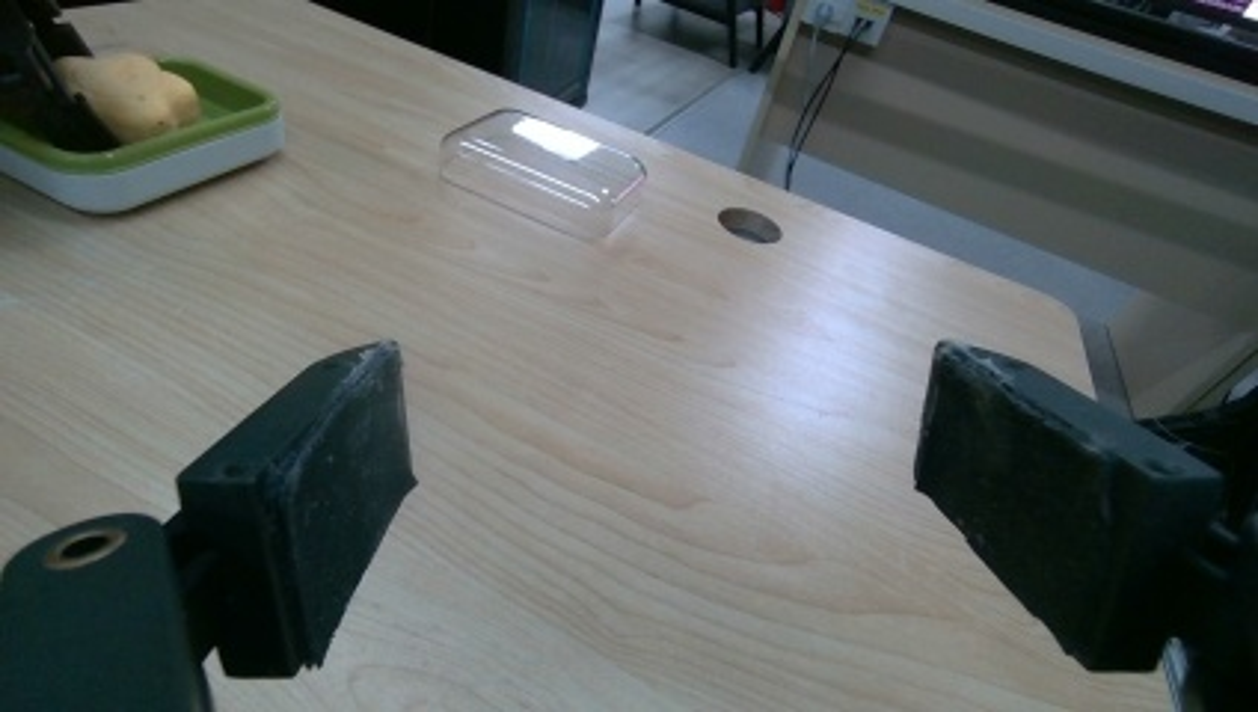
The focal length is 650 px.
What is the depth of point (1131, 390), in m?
1.545
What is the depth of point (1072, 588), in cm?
7.1
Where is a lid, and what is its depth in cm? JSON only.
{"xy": [547, 170], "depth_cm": 42.1}
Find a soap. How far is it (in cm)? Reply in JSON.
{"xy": [126, 90], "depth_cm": 33.2}
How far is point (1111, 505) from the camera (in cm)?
6.6
